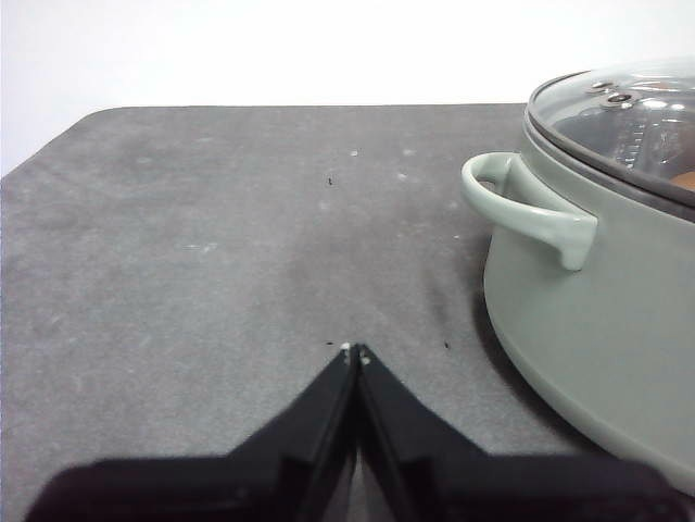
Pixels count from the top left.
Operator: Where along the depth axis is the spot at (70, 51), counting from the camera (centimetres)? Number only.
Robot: 68.7
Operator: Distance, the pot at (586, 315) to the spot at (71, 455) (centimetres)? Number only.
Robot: 25.0
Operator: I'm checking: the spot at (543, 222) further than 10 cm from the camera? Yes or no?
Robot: Yes.
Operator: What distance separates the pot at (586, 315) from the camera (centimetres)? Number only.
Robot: 20.9
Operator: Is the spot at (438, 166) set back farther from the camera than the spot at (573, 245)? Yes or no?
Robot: Yes.
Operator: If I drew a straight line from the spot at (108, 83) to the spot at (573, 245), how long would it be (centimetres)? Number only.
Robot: 72.2
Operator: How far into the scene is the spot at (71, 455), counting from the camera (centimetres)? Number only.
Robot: 24.3
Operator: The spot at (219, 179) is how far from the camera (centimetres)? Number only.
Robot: 51.4
